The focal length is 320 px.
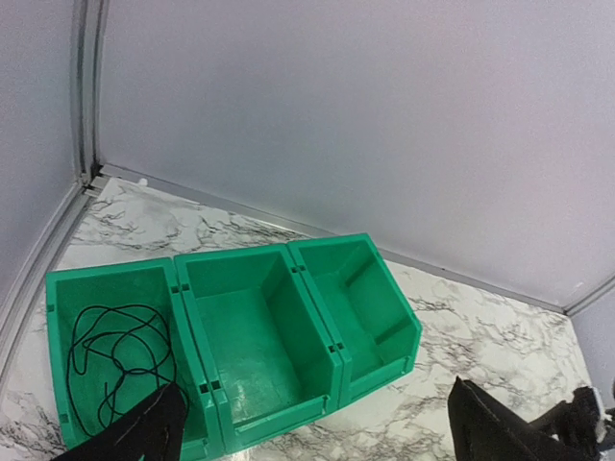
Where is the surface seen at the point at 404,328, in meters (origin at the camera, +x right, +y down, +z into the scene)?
(0.107, 0.108, 0.362)

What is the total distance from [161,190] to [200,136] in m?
0.104

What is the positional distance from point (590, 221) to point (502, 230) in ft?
0.707

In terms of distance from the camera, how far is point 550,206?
18.15 inches

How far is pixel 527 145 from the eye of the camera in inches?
14.92

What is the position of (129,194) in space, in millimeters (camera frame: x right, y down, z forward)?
(-251, -58, 391)

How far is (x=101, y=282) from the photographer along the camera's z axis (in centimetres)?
24.3

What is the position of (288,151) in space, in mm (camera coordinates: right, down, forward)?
(-32, -112, 413)

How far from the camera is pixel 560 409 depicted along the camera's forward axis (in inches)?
11.34

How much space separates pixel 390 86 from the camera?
1.117 feet

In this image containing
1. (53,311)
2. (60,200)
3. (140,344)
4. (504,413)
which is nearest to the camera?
(504,413)

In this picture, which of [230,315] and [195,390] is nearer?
[195,390]

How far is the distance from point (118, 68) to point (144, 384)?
1.198 feet

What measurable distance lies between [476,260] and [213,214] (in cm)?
47.9

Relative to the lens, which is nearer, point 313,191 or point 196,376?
point 196,376

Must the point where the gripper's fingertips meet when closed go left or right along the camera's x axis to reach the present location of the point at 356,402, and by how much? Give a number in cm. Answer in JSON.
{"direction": "right", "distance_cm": 5.0}

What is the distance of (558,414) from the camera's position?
11.21 inches

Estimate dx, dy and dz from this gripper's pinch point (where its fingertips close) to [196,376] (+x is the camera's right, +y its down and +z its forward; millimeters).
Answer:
(-90, 54, 129)

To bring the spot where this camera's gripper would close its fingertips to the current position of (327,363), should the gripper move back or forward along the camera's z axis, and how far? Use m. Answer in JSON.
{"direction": "forward", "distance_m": 0.193}

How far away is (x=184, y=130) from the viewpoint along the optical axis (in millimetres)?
388

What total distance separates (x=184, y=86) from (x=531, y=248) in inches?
25.74

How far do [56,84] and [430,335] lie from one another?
1.996 feet

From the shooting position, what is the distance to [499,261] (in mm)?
576

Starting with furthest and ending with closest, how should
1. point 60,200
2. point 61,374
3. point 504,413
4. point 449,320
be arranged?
point 449,320, point 60,200, point 61,374, point 504,413

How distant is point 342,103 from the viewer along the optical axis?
14.19 inches

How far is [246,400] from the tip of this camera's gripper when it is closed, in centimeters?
24.2

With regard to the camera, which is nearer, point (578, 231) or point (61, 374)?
point (61, 374)
